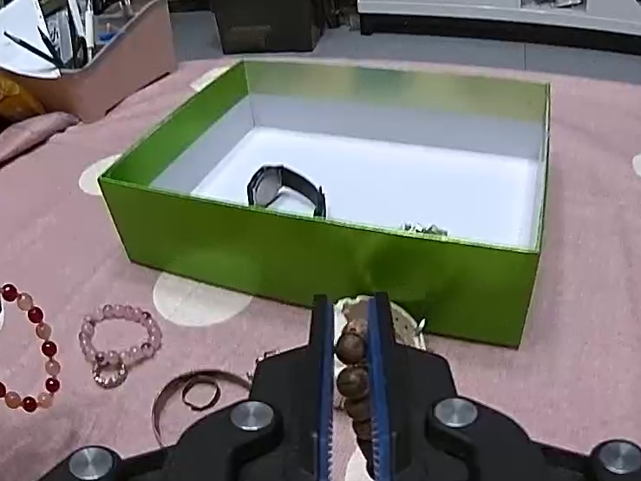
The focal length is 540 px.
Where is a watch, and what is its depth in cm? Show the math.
Pixel: (266, 184)
Opposite edges: (248, 182), (323, 195)
Size in the image = sqrt((323 - 248)**2 + (195 - 182)**2) = 76 px
Real size ~ 5.7 cm
Distance = focal length * real size / size in the image = 540 * 5.7 / 76 = 40.5 cm
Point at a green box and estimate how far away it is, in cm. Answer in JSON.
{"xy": [411, 148], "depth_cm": 46.9}
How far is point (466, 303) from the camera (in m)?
0.274
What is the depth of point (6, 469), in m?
0.218
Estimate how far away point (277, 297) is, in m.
0.325
